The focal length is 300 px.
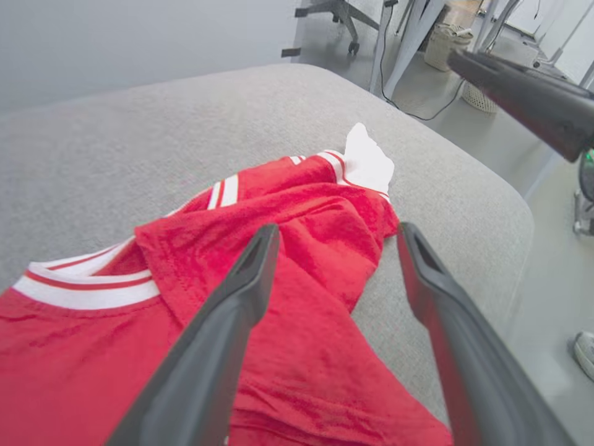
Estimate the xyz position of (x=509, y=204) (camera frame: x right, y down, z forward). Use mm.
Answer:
(304, -26, 402)

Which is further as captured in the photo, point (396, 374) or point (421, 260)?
point (396, 374)

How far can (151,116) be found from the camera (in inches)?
13.00

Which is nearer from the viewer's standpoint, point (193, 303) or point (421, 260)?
point (421, 260)

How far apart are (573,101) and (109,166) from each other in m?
0.315

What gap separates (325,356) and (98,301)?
0.137 meters

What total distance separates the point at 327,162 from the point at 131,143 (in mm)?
184

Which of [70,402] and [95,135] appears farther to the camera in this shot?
[95,135]

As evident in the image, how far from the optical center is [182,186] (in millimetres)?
268

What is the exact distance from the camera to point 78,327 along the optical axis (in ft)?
0.575

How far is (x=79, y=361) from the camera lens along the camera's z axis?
16.4 centimetres

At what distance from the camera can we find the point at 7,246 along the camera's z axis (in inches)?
7.79

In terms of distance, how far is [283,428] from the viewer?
0.522 ft

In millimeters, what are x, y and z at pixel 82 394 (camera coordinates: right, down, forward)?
(-105, 84, 156)

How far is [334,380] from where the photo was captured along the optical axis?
173 mm

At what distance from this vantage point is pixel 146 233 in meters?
0.199

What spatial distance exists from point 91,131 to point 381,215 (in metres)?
0.281
